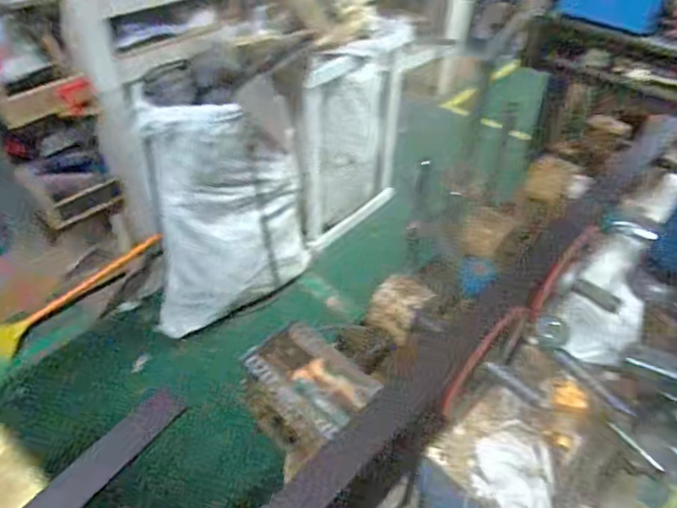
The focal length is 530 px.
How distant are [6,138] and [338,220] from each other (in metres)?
1.244

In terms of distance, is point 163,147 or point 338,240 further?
point 338,240

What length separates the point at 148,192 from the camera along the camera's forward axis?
5.686 feet

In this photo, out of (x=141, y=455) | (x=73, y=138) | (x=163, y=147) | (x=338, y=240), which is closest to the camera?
(x=141, y=455)

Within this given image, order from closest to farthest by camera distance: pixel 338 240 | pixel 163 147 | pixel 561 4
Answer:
1. pixel 561 4
2. pixel 163 147
3. pixel 338 240

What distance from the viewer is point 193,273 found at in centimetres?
183.5

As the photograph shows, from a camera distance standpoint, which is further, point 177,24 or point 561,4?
point 177,24

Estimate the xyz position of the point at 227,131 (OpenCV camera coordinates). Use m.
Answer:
(-0.319, -0.353, 1.532)

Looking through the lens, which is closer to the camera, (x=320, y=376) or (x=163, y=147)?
(x=320, y=376)

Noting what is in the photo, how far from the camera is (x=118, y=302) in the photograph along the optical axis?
6.596ft

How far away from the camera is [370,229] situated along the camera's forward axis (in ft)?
7.782

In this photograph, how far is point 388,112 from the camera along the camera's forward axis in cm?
221.7

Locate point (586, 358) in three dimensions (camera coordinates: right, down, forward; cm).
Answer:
(45.2, 19.0, 97.1)

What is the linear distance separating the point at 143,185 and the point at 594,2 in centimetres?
138.1

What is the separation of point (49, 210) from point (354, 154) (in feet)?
3.910

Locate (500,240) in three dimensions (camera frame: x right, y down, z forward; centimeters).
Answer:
(31.4, -2.7, 102.9)

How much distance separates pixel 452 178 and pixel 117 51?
1227mm

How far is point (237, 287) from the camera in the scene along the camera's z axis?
1.868 metres

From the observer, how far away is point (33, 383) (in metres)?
1.746

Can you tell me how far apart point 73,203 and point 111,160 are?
0.789ft

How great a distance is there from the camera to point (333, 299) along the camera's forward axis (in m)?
2.241

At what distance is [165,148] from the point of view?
1533mm

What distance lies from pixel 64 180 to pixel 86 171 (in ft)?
0.269
